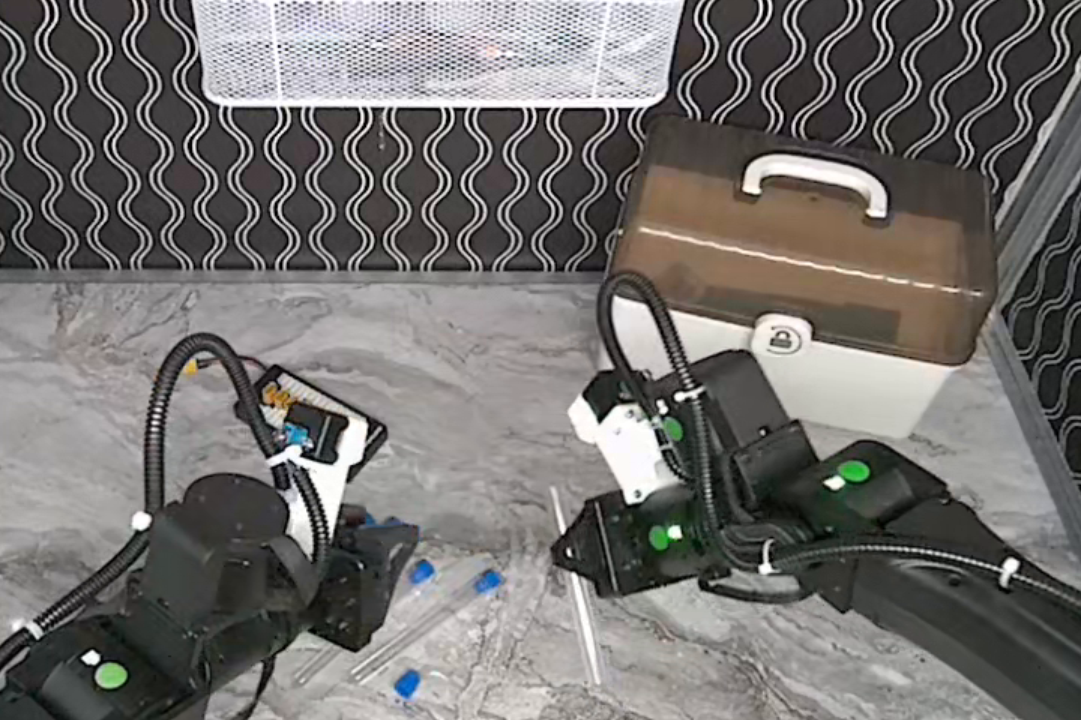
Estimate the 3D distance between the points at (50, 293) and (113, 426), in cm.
20.9
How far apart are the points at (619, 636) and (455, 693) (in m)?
0.153
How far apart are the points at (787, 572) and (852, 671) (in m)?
0.428
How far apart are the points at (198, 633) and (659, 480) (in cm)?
32.4
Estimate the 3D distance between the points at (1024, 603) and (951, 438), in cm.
64.8
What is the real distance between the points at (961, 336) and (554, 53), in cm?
44.0
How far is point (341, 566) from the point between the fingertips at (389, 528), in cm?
10.8
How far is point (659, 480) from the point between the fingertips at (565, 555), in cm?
11.7
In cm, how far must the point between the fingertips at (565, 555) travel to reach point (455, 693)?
18.7
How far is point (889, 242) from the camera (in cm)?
98.4
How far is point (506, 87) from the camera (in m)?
0.924
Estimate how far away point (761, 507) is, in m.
0.598
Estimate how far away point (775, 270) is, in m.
0.957
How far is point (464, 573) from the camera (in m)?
0.995
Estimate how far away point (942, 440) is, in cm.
110.1
